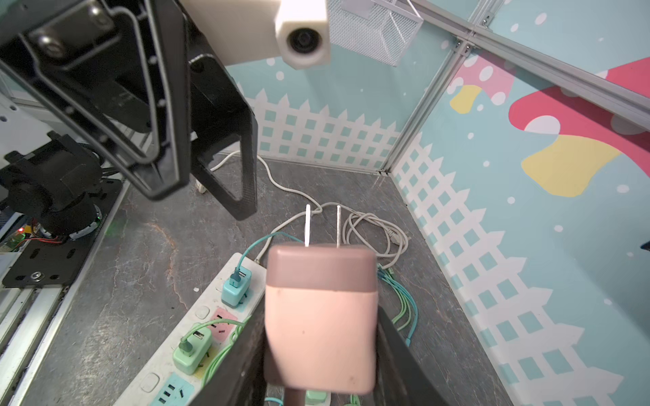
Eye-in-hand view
In this picture, how far from the camera is point (x=410, y=276)? In centimetres, please. No need to be exact. Number only.
Answer: 53
In this picture, how far from the camera is point (x=576, y=82)? In centimetres, please. No need to be exact. Number only.
Answer: 38
In this picture, how far from the camera is point (x=236, y=378)? In centimetres, please. No need to be exact. Number only.
Answer: 6
In this picture, how far from the camera is point (x=306, y=94)? In centimetres, please. No need to be exact. Number only.
Answer: 62
In this picture, how far from the camera is point (x=111, y=194)? In centimetres, please. No need to be exact. Number only.
Answer: 43
In this picture, how far from the camera is point (x=302, y=305)? In centimetres, please. No need to be exact. Number only.
Answer: 8
How far does point (x=386, y=324) lie from the point of view of this shot? In centimetres, please. No need to be exact. Number only.
Answer: 8
